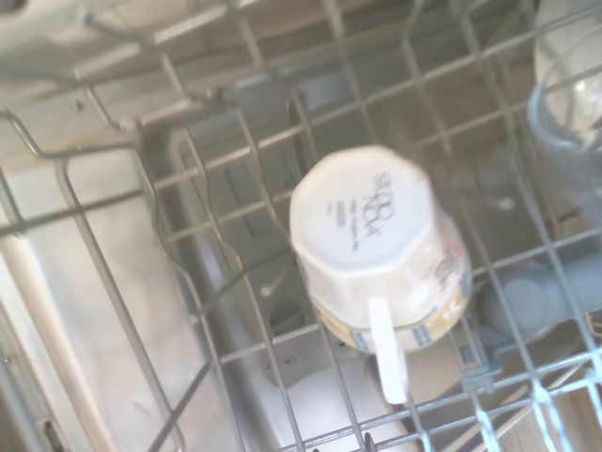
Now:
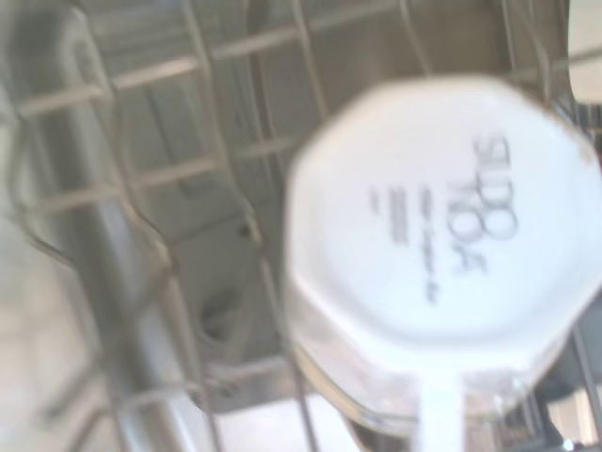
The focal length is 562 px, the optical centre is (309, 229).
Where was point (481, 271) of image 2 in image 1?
[377, 234]
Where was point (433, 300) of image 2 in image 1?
[356, 249]
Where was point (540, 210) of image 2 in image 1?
[403, 204]
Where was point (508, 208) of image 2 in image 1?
[389, 205]
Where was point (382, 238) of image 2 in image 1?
[333, 225]
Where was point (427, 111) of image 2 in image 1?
[353, 165]
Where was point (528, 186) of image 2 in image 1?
[398, 194]
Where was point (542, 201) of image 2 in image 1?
[403, 200]
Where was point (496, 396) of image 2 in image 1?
[409, 306]
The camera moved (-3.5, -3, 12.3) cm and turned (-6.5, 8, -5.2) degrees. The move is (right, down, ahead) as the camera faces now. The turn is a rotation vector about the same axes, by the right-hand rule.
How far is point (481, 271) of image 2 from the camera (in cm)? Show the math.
Same point in image 1: (377, 234)
Lens distortion: small
With the camera's turn undone = (377, 234) rotated by (6.5, -8, 5.2) degrees = (301, 173)
Disparity in x = 301 - 481 = -180 px
Pixels from centre = 301 - 309 = -8 px
Depth = (focal length · move right - pixels from centre · move ahead) / disparity = (562 · (-3.5) - (-8) · 12.3) / (-180) = (-1967 - (-98.4)) / (-180) = -1868.6 / (-180) = 10.4 cm
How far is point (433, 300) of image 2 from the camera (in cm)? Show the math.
Same point in image 1: (356, 249)
Lens distortion: small
With the camera's turn undone = (356, 249) rotated by (6.5, -8, 5.2) degrees = (278, 186)
Disparity in x = 278 - 433 = -155 px
Pixels from centre = 278 - 309 = -31 px
Depth = (focal length · move right - pixels from centre · move ahead) / disparity = (562 · (-3.5) - (-31) · 12.3) / (-155) = (-1967 - (-381.3)) / (-155) = -1585.7 / (-155) = 10.2 cm
